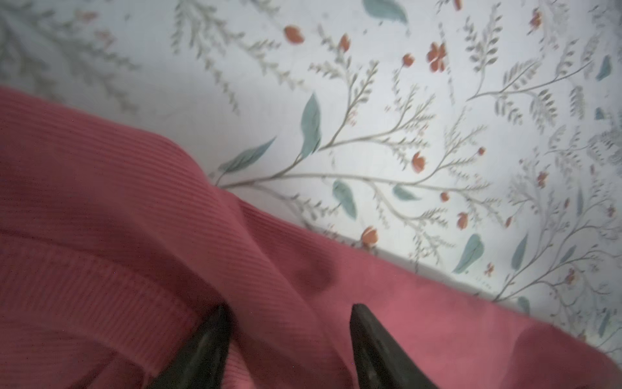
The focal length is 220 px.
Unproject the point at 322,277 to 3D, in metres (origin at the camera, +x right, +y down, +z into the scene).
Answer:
(0.015, 0.040, 0.111)

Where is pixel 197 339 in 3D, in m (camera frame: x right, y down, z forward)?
(-0.032, 0.046, 0.072)

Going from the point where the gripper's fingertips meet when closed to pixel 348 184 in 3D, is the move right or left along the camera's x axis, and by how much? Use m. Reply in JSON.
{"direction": "right", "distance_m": 0.030}

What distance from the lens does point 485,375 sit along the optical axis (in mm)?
166

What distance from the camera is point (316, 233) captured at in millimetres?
108

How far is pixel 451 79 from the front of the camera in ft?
0.44

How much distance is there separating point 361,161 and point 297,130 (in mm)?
39

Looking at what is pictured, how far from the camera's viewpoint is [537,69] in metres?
0.17

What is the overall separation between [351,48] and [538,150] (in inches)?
7.17

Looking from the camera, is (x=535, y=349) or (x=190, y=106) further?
(x=535, y=349)

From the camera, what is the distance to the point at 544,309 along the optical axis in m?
0.19

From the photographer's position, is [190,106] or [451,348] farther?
[451,348]

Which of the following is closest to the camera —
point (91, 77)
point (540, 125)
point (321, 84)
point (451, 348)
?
point (91, 77)

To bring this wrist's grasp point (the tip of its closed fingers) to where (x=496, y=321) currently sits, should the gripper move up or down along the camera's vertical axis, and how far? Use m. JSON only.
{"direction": "down", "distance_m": 0.040}

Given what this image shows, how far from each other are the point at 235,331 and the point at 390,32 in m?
0.16

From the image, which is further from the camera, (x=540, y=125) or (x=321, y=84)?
(x=540, y=125)

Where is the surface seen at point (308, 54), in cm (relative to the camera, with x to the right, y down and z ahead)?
(0.7, -6.1, 10.2)

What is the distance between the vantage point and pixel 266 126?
0.10 metres

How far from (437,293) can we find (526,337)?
12.4cm

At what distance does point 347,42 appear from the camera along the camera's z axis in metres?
0.11

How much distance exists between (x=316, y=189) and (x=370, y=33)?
0.265 feet

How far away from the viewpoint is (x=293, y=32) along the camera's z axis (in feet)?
0.32

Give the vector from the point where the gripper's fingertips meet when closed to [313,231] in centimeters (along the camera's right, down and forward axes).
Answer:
(1.0, -3.3, 1.5)

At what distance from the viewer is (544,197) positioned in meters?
0.18

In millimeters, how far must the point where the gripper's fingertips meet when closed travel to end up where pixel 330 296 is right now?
28

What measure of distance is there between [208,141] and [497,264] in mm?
217

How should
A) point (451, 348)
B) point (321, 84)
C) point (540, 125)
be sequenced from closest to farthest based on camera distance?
point (321, 84), point (451, 348), point (540, 125)
